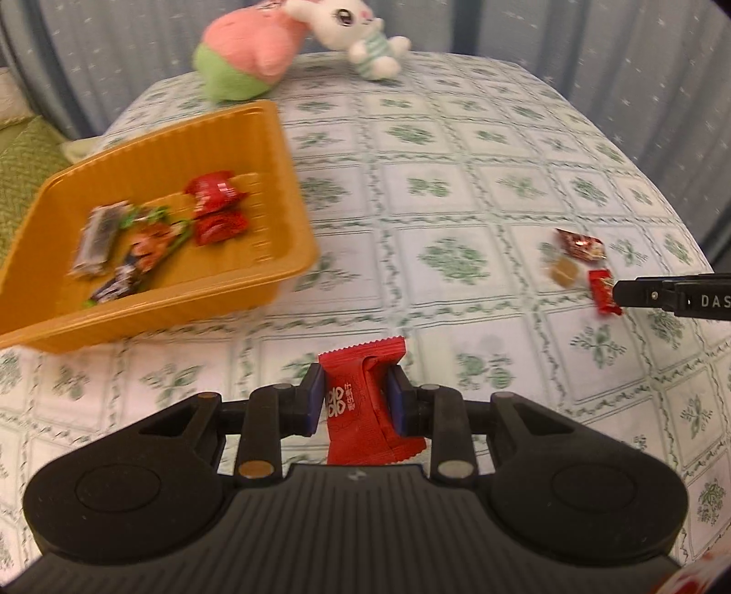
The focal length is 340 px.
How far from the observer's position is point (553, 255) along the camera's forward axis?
10.04 inches

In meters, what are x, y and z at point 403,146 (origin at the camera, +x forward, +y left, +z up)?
(0.333, -0.048, 0.149)

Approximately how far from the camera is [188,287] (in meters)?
0.161

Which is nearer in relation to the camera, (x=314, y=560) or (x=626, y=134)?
(x=314, y=560)

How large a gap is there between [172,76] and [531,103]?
0.879 meters

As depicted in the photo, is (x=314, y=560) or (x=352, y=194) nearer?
(x=314, y=560)

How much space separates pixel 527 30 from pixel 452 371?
0.771m

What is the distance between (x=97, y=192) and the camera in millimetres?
267

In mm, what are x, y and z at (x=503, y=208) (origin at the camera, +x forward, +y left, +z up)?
(285, -134, 74)

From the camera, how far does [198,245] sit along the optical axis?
0.247 m

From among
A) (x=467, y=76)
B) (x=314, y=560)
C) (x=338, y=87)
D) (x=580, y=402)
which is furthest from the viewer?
(x=467, y=76)

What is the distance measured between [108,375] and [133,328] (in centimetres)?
4.6

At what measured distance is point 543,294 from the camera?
0.767ft

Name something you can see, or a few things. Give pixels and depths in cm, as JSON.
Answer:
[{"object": "blurred orange tray", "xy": [291, 215], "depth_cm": 19.0}, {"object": "red packet", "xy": [360, 402], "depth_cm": 13.6}]

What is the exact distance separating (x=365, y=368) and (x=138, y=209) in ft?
0.878

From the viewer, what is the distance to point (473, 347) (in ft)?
0.692

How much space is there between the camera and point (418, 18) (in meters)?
0.515

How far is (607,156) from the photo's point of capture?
1.157 feet
